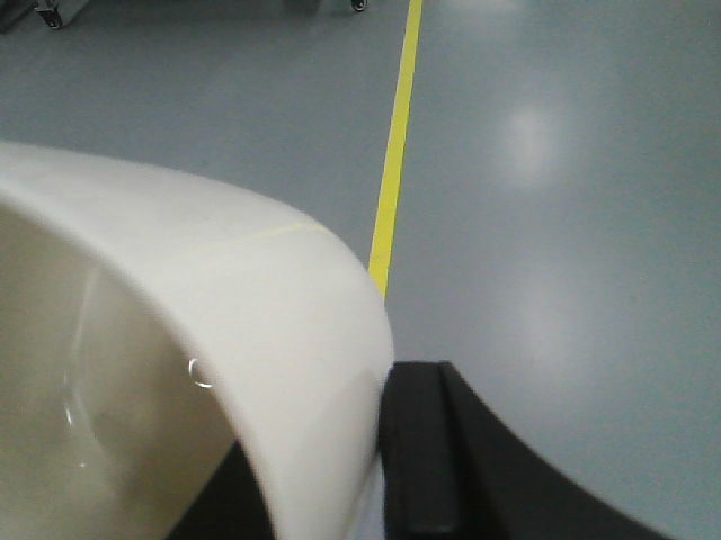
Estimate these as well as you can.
Who's farther from the camera here, the grey floor at column 541, row 225 or the spot at pixel column 49, row 335?

the grey floor at column 541, row 225

Assess if the spot at pixel column 516, row 199 is at a larger distance from the camera than the spot at pixel column 535, row 480. Answer yes or no.

yes

Measure the grey floor at column 541, row 225 to the white bin at column 225, row 293, straight line.

1.45 m

Would you say the white bin at column 225, row 293 lies more than 0.2 m from where the camera is? Answer yes or no.

no

I wonder if the spot at pixel column 381, row 188 is further away from the camera than the spot at pixel column 420, row 35. Answer yes or no.

no

What distance is the spot at pixel column 459, row 170 from the camera at?

1.64 m

Along the viewing direction, how far away is the spot at pixel column 276, row 371?

0.10 m

I need the actual distance from the spot at pixel column 276, row 371 to the spot at pixel column 516, row 199, not the on-screen one.

1.51 m

